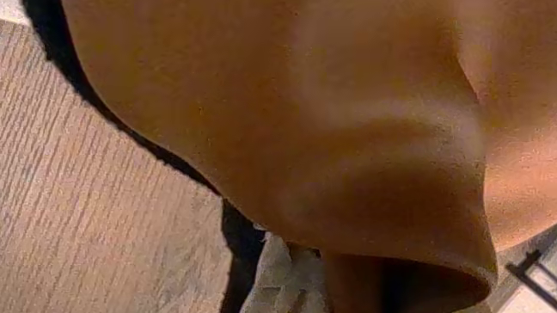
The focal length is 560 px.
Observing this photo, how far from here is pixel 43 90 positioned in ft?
0.85

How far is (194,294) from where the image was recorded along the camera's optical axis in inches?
18.08

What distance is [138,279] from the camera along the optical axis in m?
0.39

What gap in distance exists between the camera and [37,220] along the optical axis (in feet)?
0.97

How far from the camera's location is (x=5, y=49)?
0.24 m

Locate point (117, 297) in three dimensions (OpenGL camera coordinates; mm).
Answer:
(-112, -98, -383)

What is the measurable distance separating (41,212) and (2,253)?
29 millimetres

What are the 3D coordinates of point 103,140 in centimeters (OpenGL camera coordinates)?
(-9.2, 0.8, -29.9)

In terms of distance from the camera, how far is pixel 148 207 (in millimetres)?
355

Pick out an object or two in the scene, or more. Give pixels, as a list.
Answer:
- cushion [367, 79]

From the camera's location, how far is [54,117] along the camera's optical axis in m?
0.27

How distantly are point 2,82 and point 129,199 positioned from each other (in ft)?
0.38

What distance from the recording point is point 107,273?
1.184 ft
